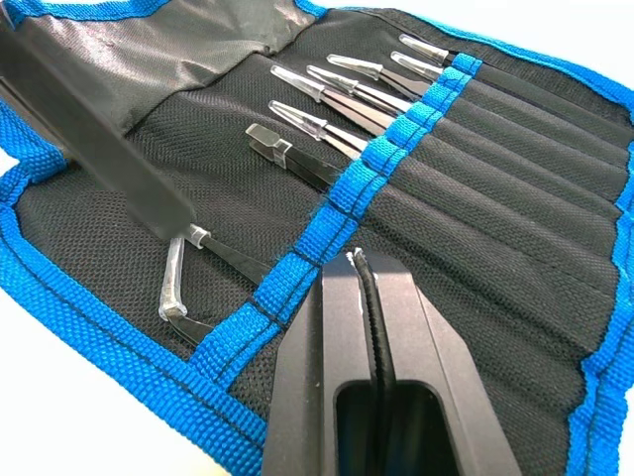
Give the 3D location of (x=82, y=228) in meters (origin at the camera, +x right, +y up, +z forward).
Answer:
(-0.066, 0.003, 0.107)

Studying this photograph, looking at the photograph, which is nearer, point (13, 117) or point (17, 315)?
point (17, 315)

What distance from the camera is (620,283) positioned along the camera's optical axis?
109 millimetres

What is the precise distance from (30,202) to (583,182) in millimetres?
184

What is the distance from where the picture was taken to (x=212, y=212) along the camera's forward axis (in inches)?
4.63

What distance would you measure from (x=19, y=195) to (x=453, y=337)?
0.386ft

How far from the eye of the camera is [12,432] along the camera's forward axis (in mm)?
77

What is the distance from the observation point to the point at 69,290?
0.304ft

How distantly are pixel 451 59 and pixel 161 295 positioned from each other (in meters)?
0.159

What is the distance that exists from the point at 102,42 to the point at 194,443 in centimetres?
15.0

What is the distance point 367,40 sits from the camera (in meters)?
0.176

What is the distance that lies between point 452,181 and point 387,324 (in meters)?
0.079

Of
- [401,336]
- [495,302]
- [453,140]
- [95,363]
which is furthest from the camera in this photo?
[453,140]

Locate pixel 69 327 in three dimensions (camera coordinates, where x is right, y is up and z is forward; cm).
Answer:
(-5.6, -2.1, 8.7)

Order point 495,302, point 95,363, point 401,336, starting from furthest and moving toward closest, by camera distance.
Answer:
point 495,302
point 95,363
point 401,336

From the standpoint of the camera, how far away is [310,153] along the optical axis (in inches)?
5.16

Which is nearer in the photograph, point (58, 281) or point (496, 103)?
point (58, 281)

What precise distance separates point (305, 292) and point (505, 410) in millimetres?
56

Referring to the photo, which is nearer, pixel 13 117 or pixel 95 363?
pixel 95 363

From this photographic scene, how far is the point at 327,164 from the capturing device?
12.5 centimetres

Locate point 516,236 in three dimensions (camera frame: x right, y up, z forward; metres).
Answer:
(0.062, 0.000, 0.119)

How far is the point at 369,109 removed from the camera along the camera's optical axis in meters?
0.147

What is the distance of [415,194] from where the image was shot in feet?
0.399
